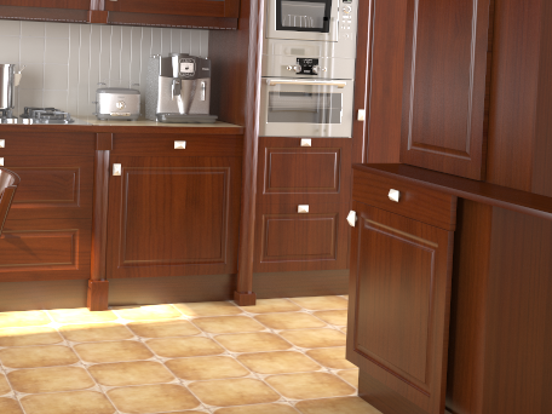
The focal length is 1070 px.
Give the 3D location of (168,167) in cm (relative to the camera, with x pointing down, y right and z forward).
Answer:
(-18, -48, 479)

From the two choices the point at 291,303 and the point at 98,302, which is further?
the point at 291,303

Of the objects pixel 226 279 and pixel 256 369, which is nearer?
pixel 256 369

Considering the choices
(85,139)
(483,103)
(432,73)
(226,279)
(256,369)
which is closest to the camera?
(483,103)

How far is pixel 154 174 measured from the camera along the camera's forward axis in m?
4.76

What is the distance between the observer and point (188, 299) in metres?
4.94

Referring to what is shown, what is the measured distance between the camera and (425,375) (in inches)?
126

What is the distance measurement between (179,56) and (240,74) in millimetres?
295

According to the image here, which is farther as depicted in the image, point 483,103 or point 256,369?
point 256,369

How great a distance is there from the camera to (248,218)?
4889 mm

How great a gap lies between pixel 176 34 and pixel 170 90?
1.53 feet

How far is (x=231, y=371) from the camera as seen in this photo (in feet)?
12.9

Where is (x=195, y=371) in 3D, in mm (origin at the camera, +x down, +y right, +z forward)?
(586, -290, 3925)

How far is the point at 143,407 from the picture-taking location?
3.52 m

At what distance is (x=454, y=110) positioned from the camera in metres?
3.31

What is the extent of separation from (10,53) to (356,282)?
2.29m

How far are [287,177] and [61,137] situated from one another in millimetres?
1077

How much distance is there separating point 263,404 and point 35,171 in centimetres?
161

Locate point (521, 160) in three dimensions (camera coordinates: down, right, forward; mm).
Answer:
(-133, 694, 3036)

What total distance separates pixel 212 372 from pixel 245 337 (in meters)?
0.50

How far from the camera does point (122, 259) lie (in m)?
4.78

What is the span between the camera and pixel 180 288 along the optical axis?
492 cm

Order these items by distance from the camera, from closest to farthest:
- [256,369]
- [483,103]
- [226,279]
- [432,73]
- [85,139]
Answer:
[483,103] < [432,73] < [256,369] < [85,139] < [226,279]
